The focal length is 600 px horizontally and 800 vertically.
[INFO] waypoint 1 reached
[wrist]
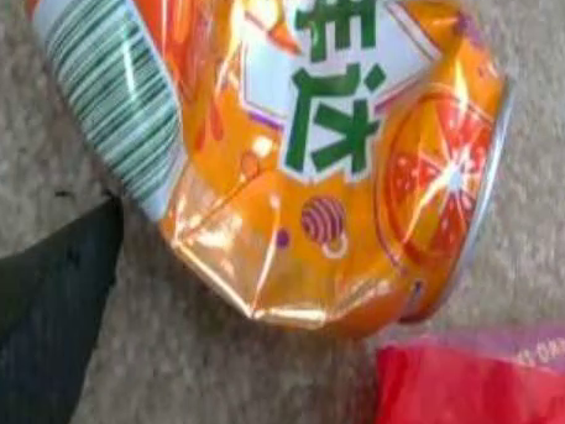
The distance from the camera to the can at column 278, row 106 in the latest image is 13.6 cm.
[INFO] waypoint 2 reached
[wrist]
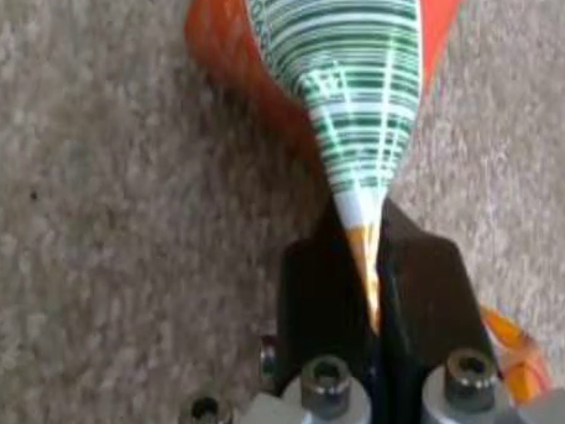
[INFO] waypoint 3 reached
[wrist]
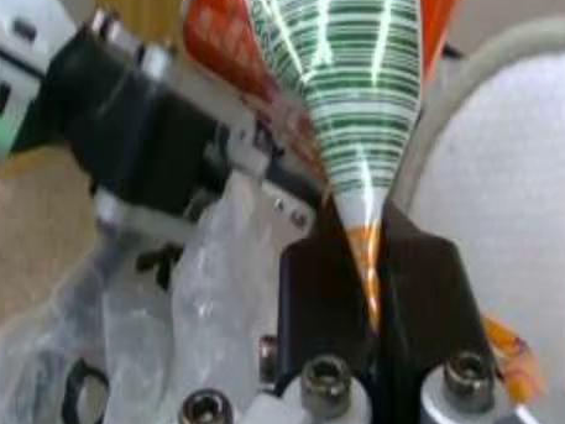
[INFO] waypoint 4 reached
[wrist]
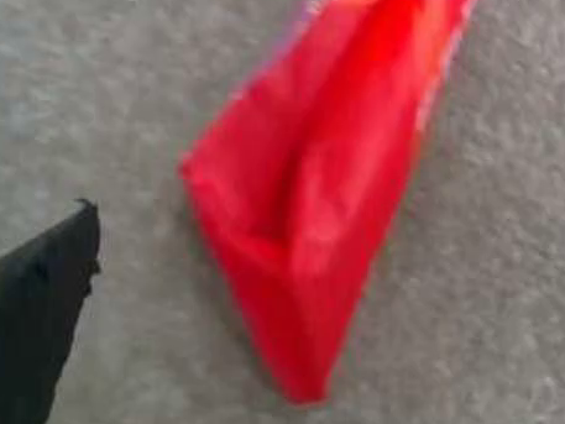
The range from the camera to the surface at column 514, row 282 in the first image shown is 19.7 cm.
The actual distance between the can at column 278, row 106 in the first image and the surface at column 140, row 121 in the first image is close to 3.7 cm.
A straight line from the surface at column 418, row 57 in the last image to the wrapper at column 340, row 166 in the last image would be 3.7 cm long.
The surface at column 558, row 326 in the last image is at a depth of 19.2 cm.
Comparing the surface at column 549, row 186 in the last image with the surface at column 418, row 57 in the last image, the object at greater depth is the surface at column 549, row 186 in the last image.
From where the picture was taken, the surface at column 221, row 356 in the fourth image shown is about 20.1 cm away.
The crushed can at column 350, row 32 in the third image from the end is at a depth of 11.3 cm.
